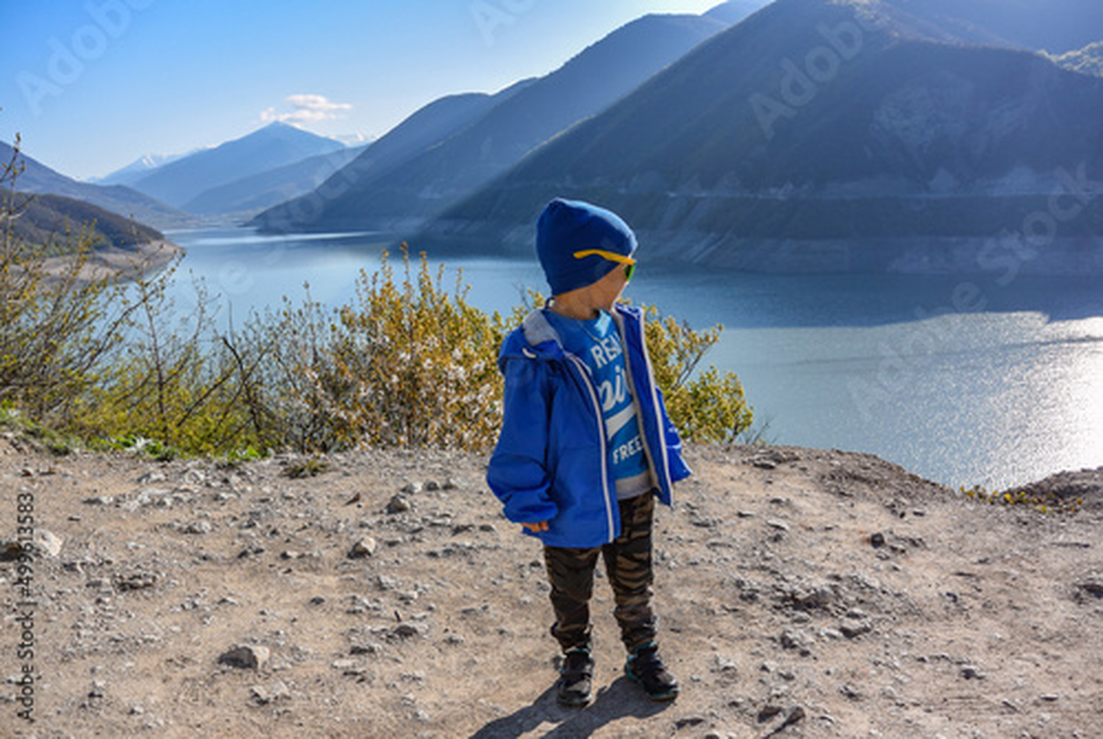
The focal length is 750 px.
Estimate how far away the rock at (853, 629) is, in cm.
336.6
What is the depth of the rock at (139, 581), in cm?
347.3
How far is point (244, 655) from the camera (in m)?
2.875
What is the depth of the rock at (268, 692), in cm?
269.9
